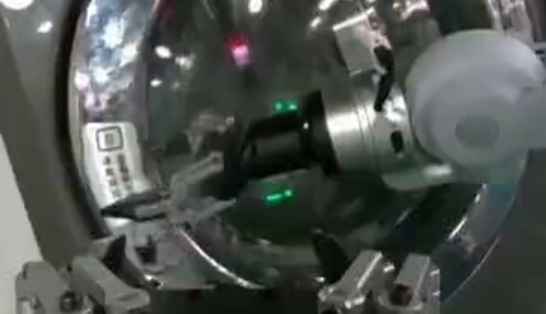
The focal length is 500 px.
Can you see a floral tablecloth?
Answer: No.
Estimate, in the real 3D scene, the distance from the spot at pixel [158, 216] to the spot at pixel [387, 70]. Use a full sentence.
Answer: In the real scene, the spot at pixel [158, 216] and the spot at pixel [387, 70] are separated by 20.2 cm, point to point.
Where in the image do you see a door, and how far from the camera (in centimetres)?
Answer: [304, 58], 58.7 cm
